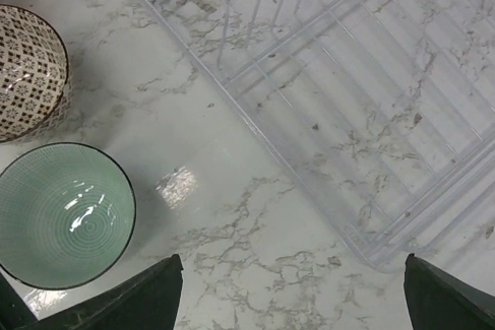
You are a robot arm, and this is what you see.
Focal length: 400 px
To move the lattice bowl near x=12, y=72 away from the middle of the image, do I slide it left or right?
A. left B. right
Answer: A
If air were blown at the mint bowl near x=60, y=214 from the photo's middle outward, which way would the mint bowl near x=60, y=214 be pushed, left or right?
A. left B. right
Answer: A
